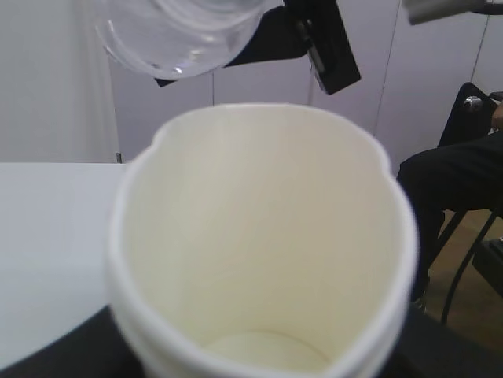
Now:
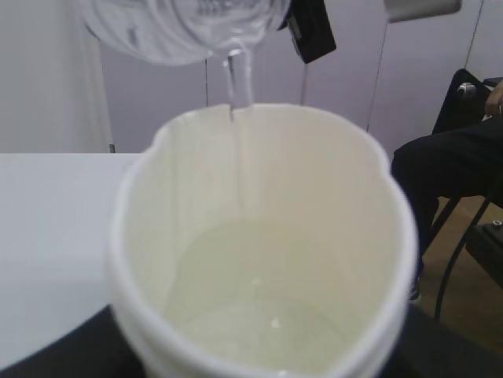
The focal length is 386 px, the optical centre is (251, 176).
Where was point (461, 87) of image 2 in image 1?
[468, 100]
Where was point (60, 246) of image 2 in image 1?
[68, 256]
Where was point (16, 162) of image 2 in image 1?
[27, 171]
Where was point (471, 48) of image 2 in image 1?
[477, 61]
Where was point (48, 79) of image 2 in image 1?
[58, 89]
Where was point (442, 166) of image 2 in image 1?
[448, 179]
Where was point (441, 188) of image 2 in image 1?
[446, 201]
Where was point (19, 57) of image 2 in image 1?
[30, 67]
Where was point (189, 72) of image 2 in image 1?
[196, 83]
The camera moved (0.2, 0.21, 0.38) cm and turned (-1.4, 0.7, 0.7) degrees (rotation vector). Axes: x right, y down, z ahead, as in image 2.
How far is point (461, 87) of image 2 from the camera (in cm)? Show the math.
In image 1: (468, 100)
Lens distortion: small
Without the rotation = (468, 100) rotated by (1.4, -0.7, -0.7) degrees = (462, 88)
Parallax in x = 462 - 461 = 1 px, too small to triangulate
Estimated depth ~ 114.6 cm
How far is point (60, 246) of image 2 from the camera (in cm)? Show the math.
In image 1: (68, 256)
Lens distortion: small
Without the rotation = (68, 256) rotated by (1.4, -0.7, -0.7) degrees = (64, 249)
Parallax in x = 64 - 60 = 4 px, too small to triangulate
Estimated depth ~ 31.1 cm
